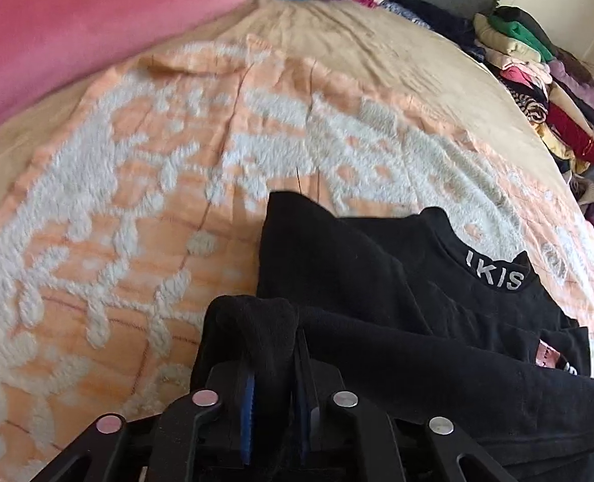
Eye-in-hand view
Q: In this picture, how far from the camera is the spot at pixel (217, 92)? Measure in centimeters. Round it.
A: About 28 centimeters from the camera.
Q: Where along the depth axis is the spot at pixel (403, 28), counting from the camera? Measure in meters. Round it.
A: It's 0.88 meters away.
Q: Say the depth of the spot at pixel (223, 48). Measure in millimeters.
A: The camera is 324 millimeters from the spot at pixel (223, 48).
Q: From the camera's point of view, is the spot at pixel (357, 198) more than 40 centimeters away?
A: no
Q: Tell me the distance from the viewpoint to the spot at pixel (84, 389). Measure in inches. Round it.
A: Looks like 4 inches.
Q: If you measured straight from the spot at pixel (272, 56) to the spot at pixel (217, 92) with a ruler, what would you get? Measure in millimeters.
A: They're about 141 millimeters apart.
